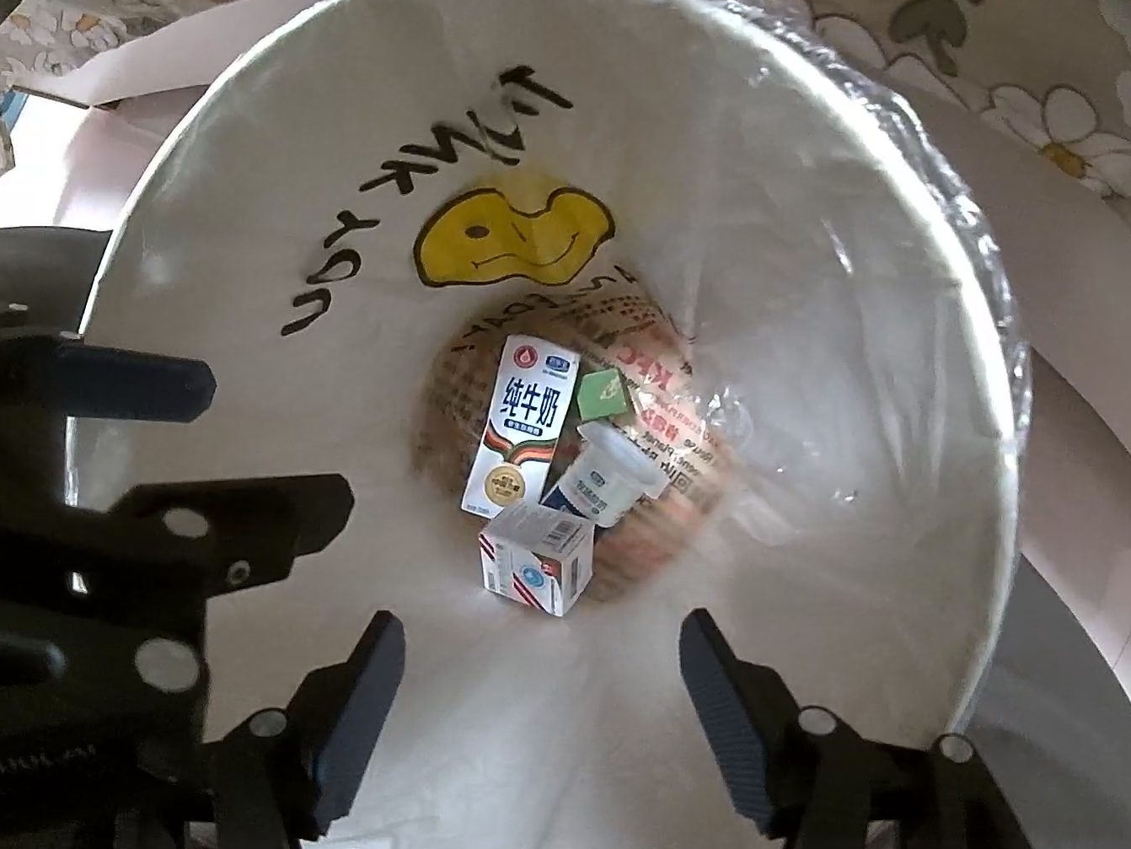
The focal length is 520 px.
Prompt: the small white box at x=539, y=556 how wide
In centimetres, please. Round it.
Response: 7

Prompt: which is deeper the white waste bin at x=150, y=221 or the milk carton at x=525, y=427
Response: milk carton

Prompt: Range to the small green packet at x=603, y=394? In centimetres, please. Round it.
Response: 33

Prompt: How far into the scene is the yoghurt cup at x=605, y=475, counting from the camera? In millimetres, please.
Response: 312

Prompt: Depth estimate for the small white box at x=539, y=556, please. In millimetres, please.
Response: 287

